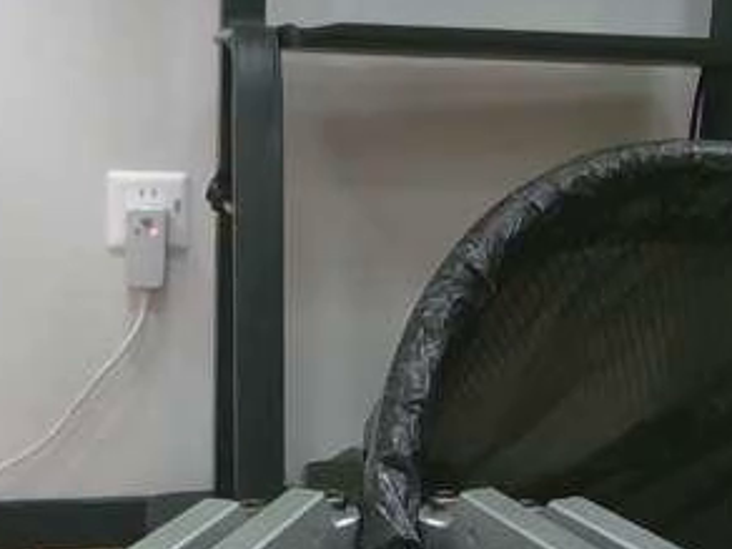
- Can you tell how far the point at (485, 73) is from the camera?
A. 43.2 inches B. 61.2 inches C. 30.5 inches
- A
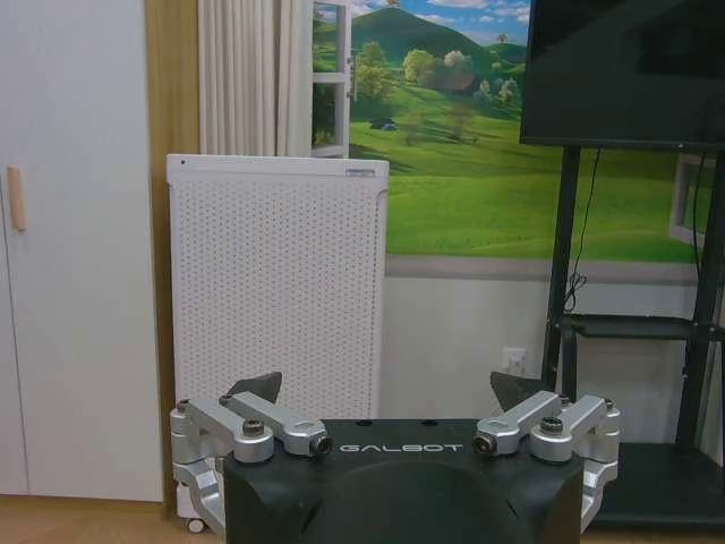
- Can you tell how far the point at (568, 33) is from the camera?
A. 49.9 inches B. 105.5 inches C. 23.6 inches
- A
